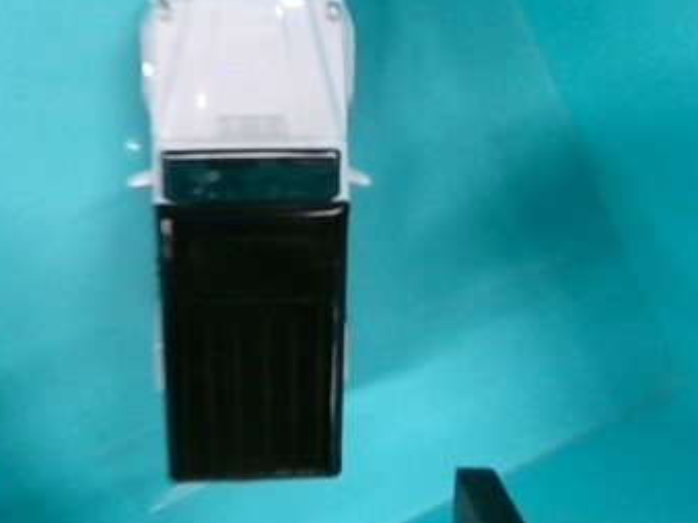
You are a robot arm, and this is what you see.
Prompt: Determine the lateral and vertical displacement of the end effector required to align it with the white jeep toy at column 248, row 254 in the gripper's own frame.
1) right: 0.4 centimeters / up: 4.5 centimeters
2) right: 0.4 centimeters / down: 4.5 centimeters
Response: 1

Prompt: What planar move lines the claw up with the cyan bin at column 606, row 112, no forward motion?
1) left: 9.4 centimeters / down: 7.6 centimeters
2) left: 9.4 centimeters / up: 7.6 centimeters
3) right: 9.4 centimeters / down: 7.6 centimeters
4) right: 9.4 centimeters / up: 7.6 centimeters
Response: 4

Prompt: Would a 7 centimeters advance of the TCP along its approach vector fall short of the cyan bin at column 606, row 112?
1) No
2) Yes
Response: 1

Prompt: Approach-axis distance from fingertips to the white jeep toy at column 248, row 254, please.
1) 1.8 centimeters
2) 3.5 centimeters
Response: 1

